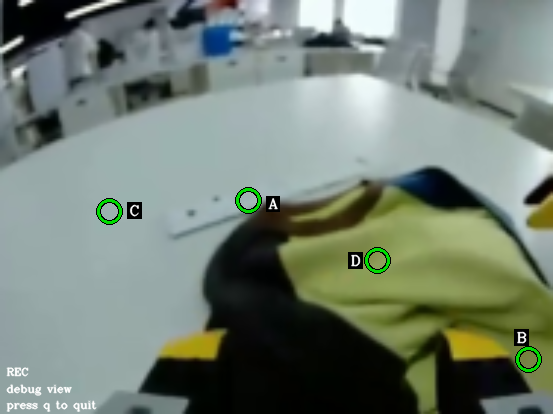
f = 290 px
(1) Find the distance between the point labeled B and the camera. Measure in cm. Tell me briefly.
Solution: Roughly 9.8 centimeters from the viewpoint.
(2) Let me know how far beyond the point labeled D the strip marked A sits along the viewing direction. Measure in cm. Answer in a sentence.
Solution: It's 12.2 centimeters deeper.
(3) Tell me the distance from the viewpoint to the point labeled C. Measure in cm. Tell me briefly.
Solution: Depth: 31.6 centimeters.
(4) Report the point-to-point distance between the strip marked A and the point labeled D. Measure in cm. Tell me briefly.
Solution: Estimated: 16.3 centimeters.
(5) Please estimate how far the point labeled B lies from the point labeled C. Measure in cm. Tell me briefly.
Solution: roughly 42.2 centimeters
